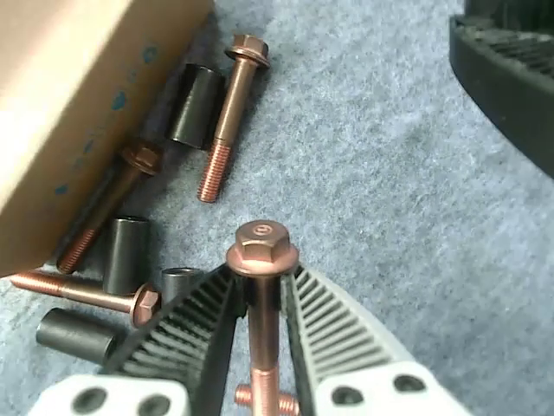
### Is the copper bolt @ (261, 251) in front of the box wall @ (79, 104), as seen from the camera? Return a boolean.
True

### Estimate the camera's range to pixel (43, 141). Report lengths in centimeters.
13.5 centimeters.

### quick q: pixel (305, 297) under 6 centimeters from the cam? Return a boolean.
False

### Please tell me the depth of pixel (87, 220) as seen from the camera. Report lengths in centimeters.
18.2 centimeters.

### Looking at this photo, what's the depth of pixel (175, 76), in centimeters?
18.3 centimeters.

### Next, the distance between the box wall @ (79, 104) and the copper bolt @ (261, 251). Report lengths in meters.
0.085 meters.

